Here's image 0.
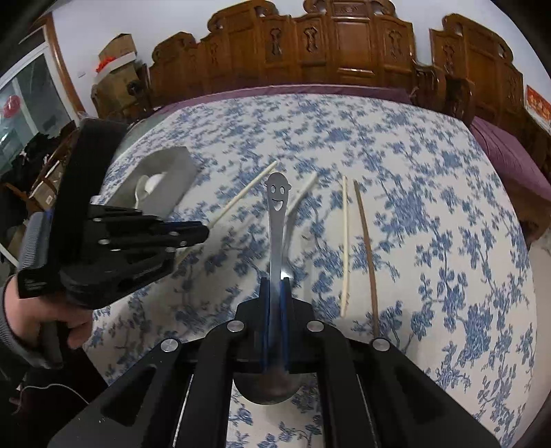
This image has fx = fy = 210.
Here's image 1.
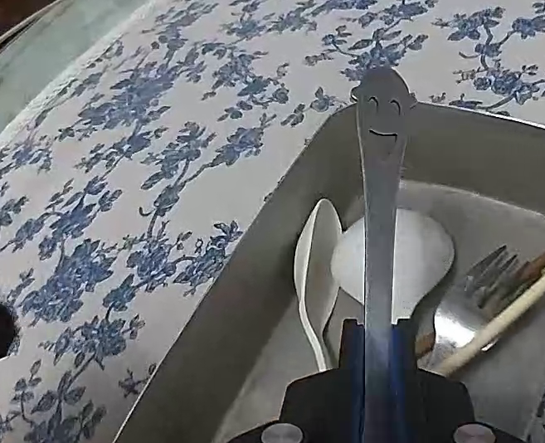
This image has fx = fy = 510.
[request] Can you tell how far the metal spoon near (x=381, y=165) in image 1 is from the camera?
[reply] ~141mm
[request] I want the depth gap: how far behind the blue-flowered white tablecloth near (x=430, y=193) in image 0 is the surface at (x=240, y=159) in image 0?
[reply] ~122mm
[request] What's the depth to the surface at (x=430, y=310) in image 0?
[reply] ~155mm
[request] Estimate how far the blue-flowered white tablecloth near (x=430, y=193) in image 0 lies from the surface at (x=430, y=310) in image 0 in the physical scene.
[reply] ~173mm
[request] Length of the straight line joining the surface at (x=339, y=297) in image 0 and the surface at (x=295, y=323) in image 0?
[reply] ~119mm
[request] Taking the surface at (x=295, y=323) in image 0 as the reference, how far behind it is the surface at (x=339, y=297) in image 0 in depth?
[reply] ~104mm
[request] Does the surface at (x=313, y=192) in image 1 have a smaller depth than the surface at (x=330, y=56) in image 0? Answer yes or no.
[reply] yes
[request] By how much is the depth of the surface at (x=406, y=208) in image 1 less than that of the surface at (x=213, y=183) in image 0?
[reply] 91mm
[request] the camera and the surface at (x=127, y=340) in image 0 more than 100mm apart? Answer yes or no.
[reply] yes
